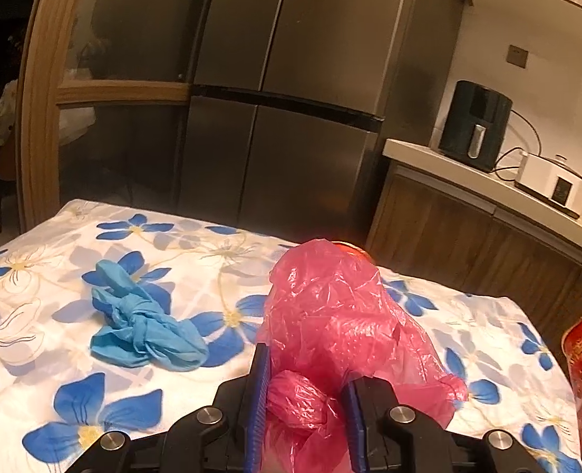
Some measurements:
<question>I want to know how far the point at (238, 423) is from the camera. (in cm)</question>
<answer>around 6.8 cm</answer>
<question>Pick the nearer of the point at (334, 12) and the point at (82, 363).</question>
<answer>the point at (82, 363)</answer>
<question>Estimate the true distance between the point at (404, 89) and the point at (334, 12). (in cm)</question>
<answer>around 29.3 cm</answer>
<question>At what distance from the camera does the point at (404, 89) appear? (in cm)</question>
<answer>around 82.0 cm</answer>
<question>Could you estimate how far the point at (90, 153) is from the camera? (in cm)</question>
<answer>around 97.4 cm</answer>
